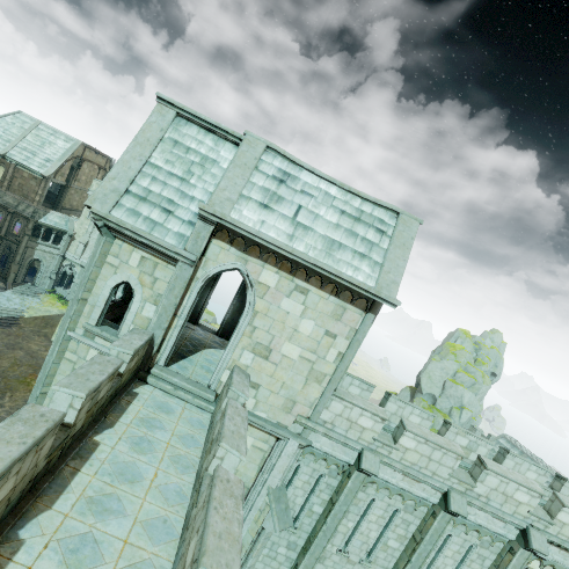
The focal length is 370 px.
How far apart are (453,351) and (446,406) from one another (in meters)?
7.97

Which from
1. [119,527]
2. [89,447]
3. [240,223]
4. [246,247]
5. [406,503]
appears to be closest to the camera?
[119,527]

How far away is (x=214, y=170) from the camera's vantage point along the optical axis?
12912 mm

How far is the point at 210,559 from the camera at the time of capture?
4.83 meters

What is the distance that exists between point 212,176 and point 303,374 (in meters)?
7.53

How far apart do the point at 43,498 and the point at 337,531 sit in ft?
36.8

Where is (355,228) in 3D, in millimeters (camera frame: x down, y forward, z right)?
(-1825, 12456, 2255)

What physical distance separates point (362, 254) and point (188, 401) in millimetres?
7361

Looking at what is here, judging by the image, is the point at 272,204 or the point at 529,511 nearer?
the point at 272,204

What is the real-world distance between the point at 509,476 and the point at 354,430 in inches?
227

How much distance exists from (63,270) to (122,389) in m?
46.3

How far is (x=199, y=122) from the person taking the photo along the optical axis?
42.8 feet

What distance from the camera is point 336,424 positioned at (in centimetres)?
1303

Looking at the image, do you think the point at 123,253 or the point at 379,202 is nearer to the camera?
the point at 123,253

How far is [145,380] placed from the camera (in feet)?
37.8

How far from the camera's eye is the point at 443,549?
1417cm

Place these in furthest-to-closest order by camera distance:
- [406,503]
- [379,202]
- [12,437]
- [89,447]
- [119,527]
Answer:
[406,503] → [379,202] → [89,447] → [119,527] → [12,437]

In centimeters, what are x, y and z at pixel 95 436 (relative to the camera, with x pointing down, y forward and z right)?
(352, 818, -441)

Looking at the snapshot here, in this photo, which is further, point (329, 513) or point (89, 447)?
point (329, 513)

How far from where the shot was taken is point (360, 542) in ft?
45.5

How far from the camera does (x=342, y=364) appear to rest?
41.7 ft

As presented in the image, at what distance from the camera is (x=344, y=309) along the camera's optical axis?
12.6m

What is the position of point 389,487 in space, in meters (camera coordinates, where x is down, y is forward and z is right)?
(7.32, 13.64, 3.75)
